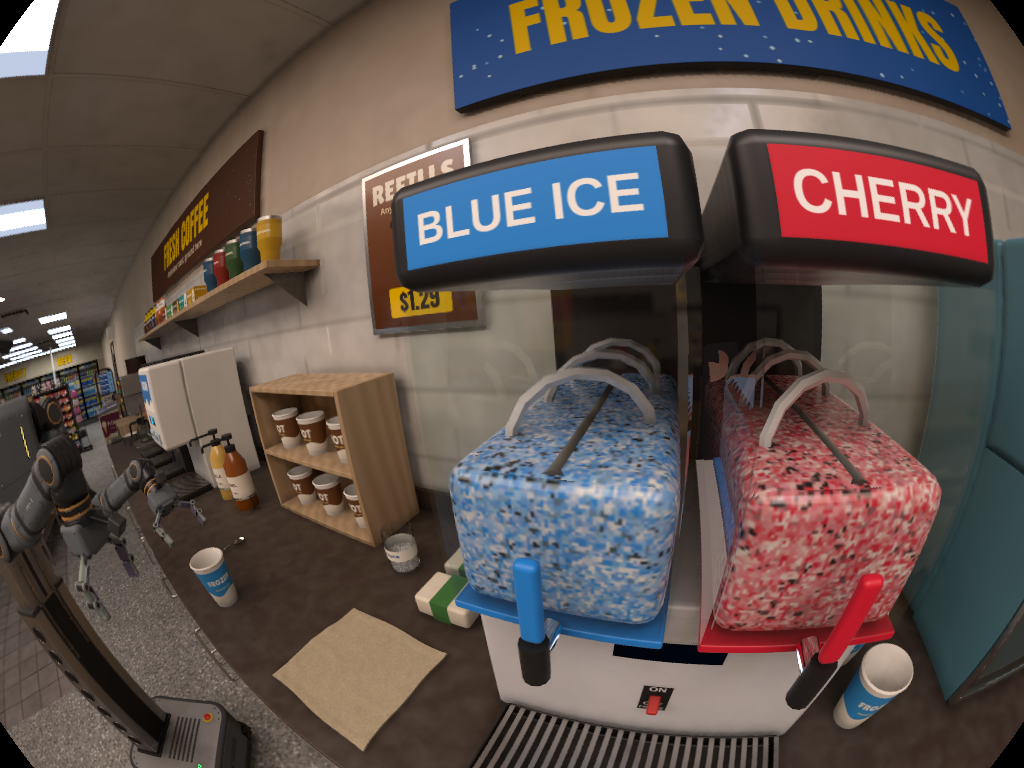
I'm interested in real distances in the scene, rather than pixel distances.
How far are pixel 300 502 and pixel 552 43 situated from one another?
147.6 centimetres

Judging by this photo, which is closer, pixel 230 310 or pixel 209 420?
pixel 209 420

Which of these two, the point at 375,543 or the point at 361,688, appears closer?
the point at 361,688

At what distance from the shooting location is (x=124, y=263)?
2.325 m

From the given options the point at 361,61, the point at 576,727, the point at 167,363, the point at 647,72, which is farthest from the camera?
the point at 167,363

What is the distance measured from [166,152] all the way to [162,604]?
8.986 ft

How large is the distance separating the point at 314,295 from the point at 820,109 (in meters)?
1.436

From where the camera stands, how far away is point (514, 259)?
200mm

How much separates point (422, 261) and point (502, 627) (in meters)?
0.383

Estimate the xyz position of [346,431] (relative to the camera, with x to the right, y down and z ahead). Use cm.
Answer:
(-37.8, 10.9, 78.3)

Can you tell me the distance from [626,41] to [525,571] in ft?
2.973

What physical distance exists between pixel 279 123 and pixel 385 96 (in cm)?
61.3

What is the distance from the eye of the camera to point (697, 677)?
272 millimetres

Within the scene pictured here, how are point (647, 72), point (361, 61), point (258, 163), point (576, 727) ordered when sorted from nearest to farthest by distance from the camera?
point (576, 727)
point (647, 72)
point (361, 61)
point (258, 163)

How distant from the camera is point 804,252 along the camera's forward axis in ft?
0.447

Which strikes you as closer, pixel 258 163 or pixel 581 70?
pixel 581 70

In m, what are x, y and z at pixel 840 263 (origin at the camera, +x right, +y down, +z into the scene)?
(0.170, -0.062, 0.130)

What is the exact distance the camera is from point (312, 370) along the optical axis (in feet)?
3.719

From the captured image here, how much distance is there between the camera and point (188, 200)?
1453 mm

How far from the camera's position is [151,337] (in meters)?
1.931

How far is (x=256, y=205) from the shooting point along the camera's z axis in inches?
42.78

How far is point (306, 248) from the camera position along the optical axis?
102.5 centimetres

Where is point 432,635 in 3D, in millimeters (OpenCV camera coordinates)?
(-148, 469, 568)
